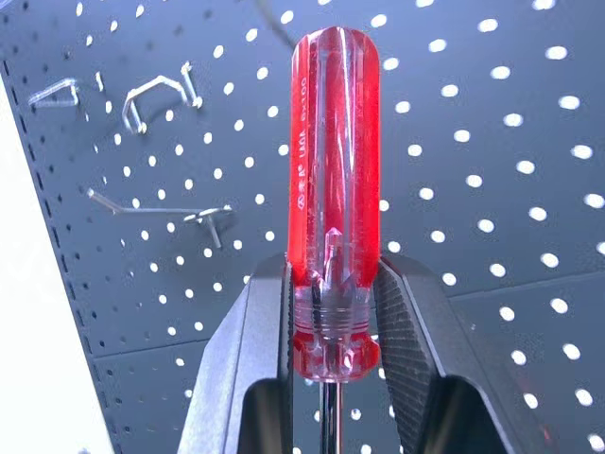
<question>What distance is pixel (266, 401) from the camera at? (Unit: meters) Tell me briefly.</question>
<answer>Around 0.061 meters.</answer>
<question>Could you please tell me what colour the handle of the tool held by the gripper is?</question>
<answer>Clear and red</answer>
<question>How far is it from the small screwdriver at (333, 170) over to pixel (53, 238)? (Unit: meters) Answer in a sentence.</question>
<answer>I get 0.321 meters.</answer>
<question>What's farther from the viewpoint: pixel (154, 275) or pixel (53, 238)? Answer in a sentence.</question>
<answer>The farther one is pixel (53, 238).</answer>
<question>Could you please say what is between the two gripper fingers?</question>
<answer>A screwdriver is held between the two gripper fingers.</answer>
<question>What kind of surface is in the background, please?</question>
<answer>A dark grey pegboard with holes</answer>
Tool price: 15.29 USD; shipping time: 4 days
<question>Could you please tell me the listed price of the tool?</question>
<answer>15.29 USD</answer>
<question>Which of the two, the small screwdriver at (333, 170) or pixel (251, 40), is further from the camera? Answer in a sentence.</question>
<answer>The more distant is pixel (251, 40).</answer>
